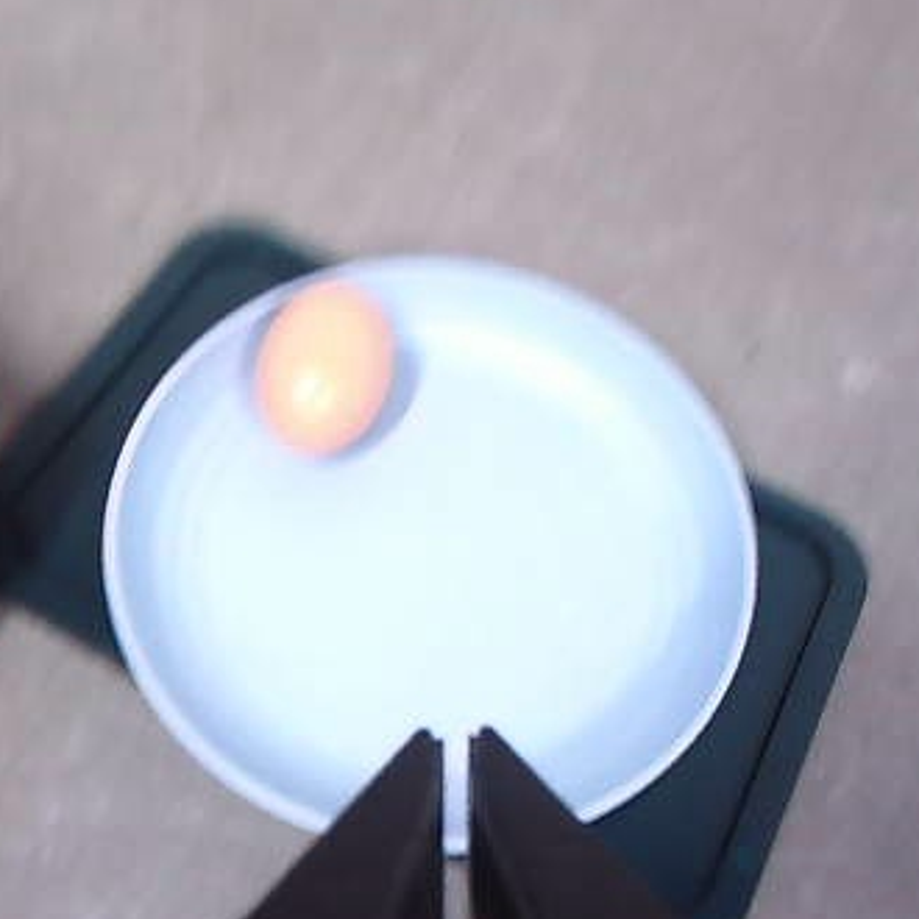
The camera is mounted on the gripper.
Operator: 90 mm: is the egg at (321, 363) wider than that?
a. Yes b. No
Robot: b
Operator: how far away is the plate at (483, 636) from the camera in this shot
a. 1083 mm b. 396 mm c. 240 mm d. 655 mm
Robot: b
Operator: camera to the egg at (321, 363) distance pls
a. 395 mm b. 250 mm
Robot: a
